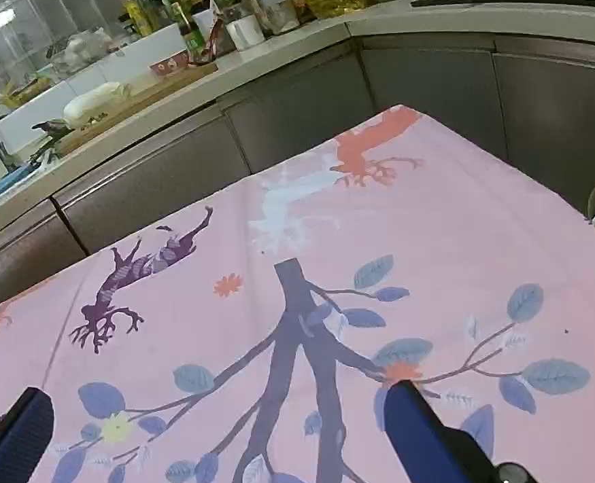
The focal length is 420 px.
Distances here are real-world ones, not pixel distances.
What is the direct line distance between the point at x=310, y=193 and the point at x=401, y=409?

about 40.7 centimetres

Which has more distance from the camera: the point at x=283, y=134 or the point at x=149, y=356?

the point at x=283, y=134

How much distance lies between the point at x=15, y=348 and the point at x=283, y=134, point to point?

about 68.1 centimetres

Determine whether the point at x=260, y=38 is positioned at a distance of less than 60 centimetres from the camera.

no

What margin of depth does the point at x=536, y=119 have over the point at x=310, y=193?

about 12.4 centimetres

